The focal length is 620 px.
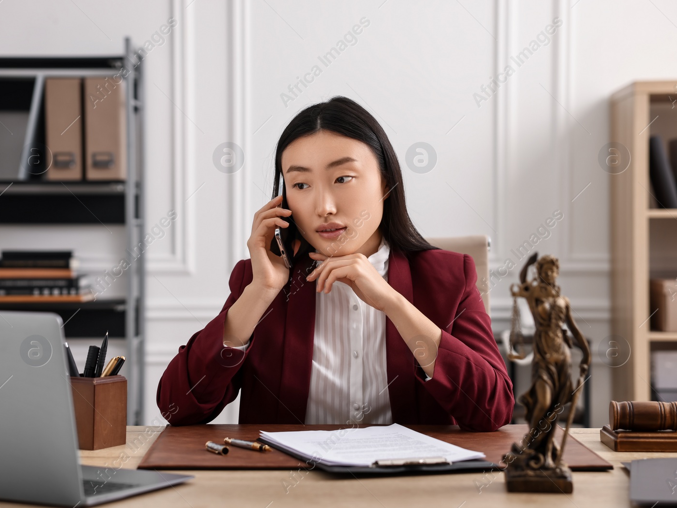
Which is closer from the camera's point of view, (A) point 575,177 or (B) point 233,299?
(B) point 233,299

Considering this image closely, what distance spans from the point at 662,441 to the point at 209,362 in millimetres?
839

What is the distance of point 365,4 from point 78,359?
2.17 metres

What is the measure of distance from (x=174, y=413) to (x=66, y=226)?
1969mm

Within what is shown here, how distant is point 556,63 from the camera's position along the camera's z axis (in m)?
2.92

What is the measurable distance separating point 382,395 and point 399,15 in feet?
6.89

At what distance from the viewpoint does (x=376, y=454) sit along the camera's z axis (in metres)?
0.92

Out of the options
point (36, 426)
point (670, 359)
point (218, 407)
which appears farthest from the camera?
point (670, 359)

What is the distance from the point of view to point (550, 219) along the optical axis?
116 inches

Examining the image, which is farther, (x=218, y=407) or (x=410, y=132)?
(x=410, y=132)

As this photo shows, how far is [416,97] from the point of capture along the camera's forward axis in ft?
9.52

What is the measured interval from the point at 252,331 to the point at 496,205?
6.16ft

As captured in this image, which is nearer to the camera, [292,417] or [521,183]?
[292,417]

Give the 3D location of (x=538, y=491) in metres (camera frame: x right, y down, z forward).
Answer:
(0.26, 0.31, 0.82)

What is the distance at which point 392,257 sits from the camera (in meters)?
1.49

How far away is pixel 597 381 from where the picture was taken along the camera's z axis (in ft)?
9.69

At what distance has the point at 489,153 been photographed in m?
2.94

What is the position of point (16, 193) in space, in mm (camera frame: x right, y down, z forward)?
(-1502, -280, 2844)

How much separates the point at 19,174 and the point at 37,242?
358 millimetres

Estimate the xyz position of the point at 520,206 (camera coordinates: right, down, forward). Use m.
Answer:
(0.86, -0.23, 2.94)

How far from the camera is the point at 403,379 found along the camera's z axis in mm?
1349

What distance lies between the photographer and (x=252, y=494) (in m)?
0.81

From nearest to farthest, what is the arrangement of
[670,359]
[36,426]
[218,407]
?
1. [36,426]
2. [218,407]
3. [670,359]
